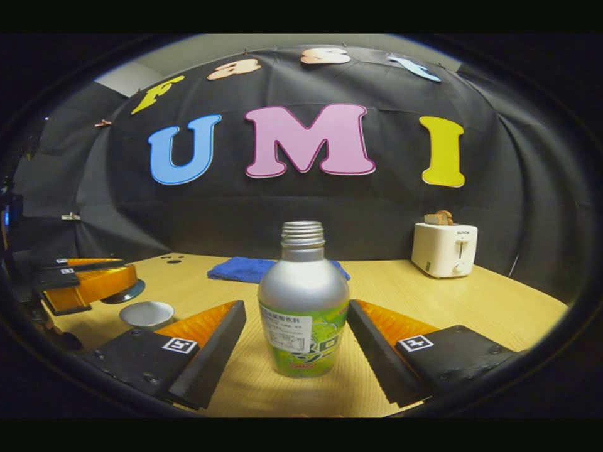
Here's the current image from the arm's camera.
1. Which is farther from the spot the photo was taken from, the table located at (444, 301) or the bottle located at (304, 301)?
table
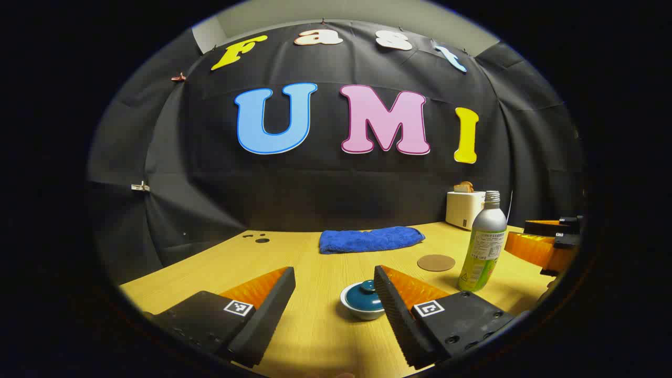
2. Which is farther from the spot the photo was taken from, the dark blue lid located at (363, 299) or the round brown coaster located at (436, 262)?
round brown coaster
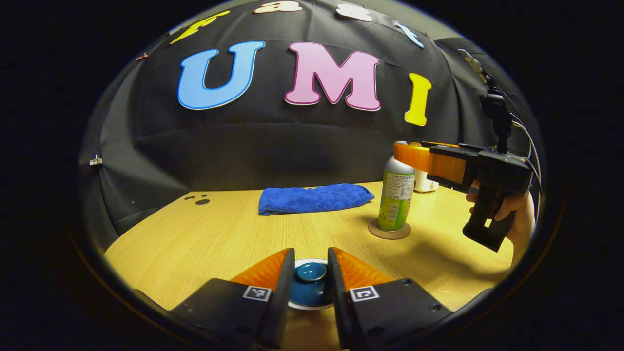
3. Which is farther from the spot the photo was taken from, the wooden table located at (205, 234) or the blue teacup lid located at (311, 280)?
wooden table
